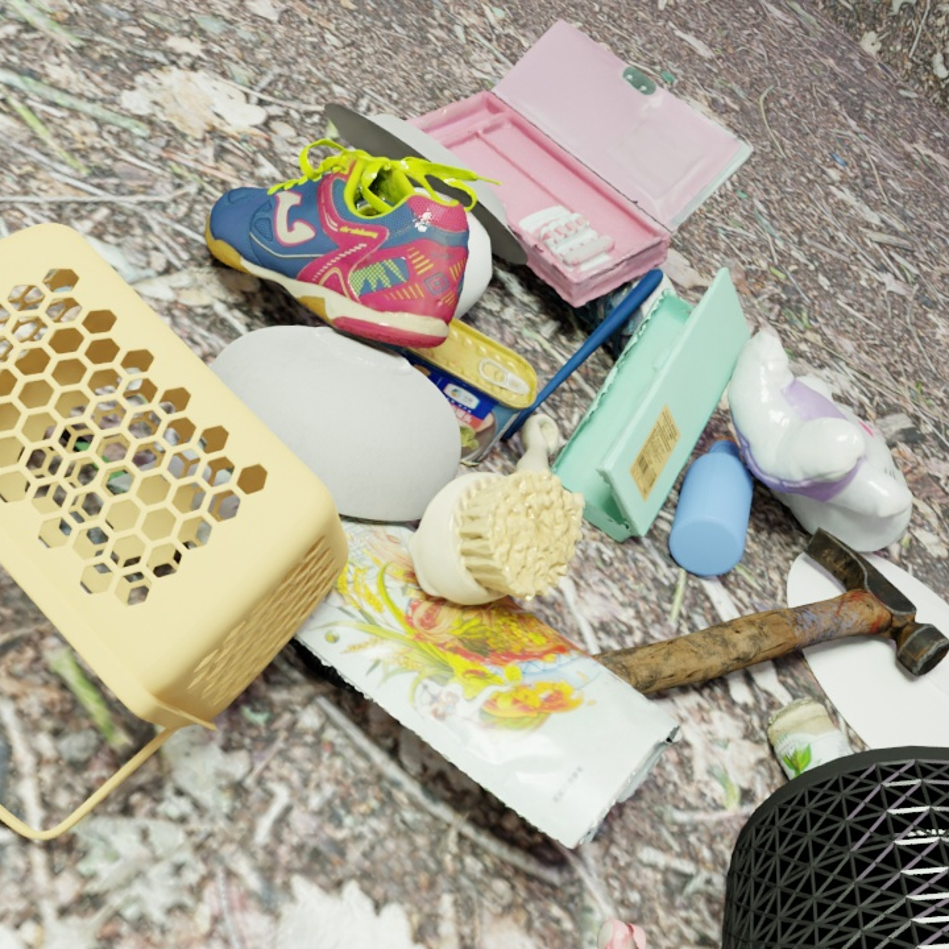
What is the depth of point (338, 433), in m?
0.582
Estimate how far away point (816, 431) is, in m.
0.811
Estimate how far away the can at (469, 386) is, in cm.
72.3
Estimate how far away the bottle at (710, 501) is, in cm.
82.3
